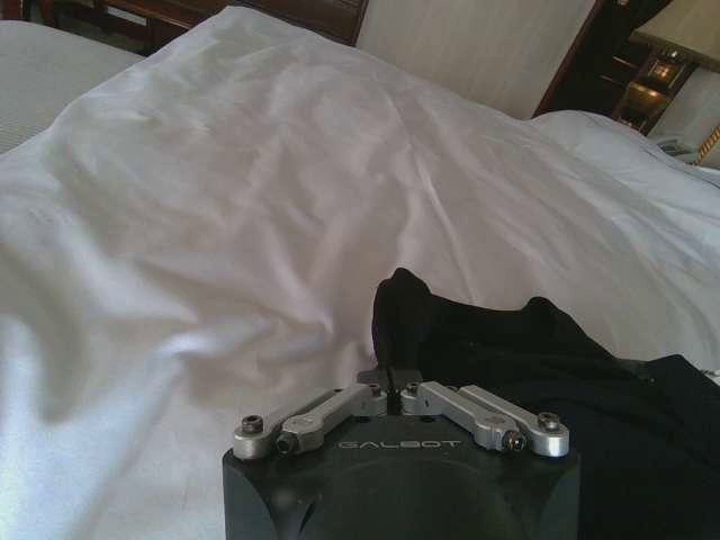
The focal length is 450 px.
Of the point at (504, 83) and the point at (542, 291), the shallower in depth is the point at (542, 291).
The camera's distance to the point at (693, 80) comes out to 2.173 m.
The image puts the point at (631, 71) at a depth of 2.981 m.
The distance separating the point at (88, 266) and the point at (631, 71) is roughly 3.649 m.
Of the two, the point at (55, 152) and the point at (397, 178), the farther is the point at (397, 178).
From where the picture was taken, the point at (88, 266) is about 0.254 m away.
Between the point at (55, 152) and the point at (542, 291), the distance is 0.452 m.
